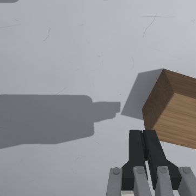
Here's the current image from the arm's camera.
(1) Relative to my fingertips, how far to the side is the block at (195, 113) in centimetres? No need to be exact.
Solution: 4 right
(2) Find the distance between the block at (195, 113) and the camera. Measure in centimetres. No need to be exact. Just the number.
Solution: 14
